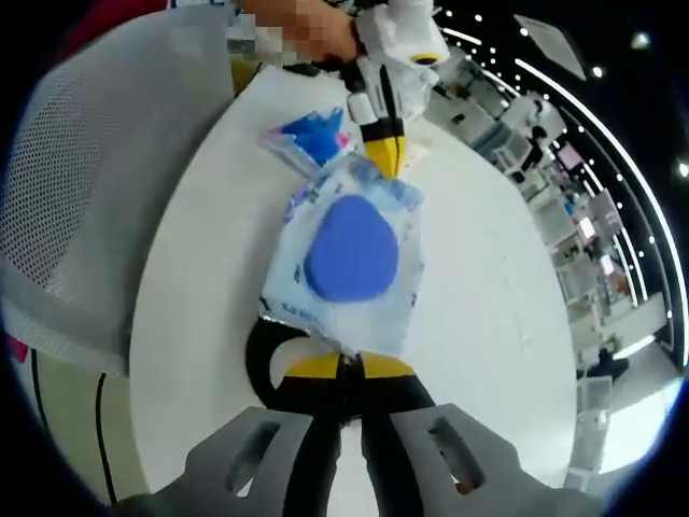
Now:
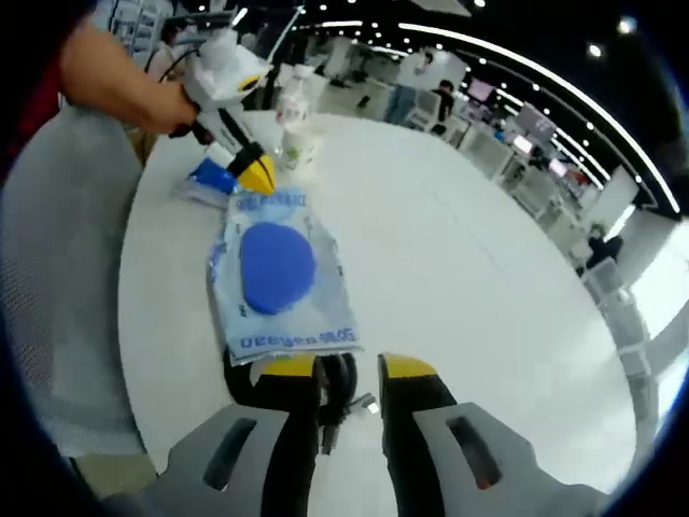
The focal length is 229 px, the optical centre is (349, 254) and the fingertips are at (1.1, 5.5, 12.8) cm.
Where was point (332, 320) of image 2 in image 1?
[382, 340]
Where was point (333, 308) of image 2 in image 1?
[388, 330]
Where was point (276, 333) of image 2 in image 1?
[322, 319]
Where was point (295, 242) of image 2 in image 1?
[386, 242]
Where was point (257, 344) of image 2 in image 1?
[302, 316]
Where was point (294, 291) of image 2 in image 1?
[359, 291]
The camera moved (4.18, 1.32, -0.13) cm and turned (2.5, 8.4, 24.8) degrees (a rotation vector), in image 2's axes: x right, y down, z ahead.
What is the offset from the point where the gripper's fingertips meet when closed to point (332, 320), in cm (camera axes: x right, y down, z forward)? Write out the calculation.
Match in image 1: (382, 340)
Lens distortion: too large to triangulate
Estimated depth ≈ 18.9 cm
Right of the camera ≈ -1.4 cm
Down from the camera ≈ 5.6 cm
Offset = (right, down, depth) - fingertips = (-1.4, 5.6, 18.9) - (1.1, 5.5, 12.8) = (-2.5, 0.1, 6.1) cm
Would the fingertips close on that exact spot? no
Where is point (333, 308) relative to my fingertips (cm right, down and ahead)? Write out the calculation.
Match in image 1: (388, 330)
Lens distortion: too large to triangulate
Estimated depth ≈ 19.8 cm
Right of the camera = (x - centre x) * depth / focal length = (333 - 349) * 19.8 / 229 = -1.4 cm
Down from the camera = (y - centre y) * depth / focal length = (308 - 254) * 19.8 / 229 = 4.7 cm
Offset = (right, down, depth) - fingertips = (-1.4, 4.7, 19.8) - (1.1, 5.5, 12.8) = (-2.5, -0.8, 7.0) cm
Would the fingertips close on that exact spot? no
